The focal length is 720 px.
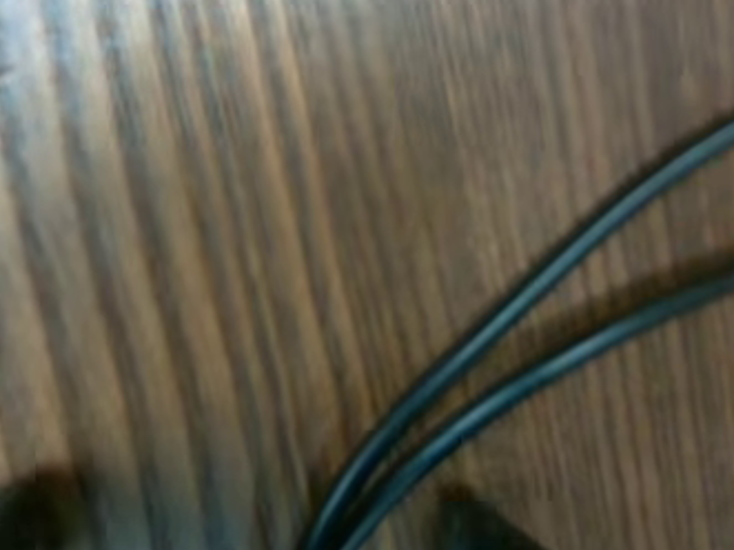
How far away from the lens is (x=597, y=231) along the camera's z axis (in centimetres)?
9.3

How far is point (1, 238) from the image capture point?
0.267 feet

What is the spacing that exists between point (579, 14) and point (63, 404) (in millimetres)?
78

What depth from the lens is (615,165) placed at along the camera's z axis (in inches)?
3.61

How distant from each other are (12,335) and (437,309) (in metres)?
0.054

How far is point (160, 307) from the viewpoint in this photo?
0.286ft

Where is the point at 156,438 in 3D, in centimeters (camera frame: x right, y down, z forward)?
(-2.8, 2.2, 9.2)

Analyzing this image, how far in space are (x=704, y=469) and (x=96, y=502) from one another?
0.273 feet

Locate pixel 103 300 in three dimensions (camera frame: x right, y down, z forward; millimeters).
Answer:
(-33, 3, 86)

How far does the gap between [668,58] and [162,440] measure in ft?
0.253

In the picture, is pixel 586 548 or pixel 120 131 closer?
pixel 120 131

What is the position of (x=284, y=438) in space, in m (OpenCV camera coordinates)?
(-0.011, 0.022, 0.095)

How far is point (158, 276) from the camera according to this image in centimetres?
8.6

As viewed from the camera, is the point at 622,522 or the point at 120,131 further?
the point at 622,522

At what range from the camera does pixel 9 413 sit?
0.088m

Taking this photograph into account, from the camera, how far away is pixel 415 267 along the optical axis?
9.1cm

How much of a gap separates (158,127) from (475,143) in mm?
37

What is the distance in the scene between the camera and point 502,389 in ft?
0.316

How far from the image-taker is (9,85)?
0.251 feet

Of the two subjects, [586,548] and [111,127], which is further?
[586,548]
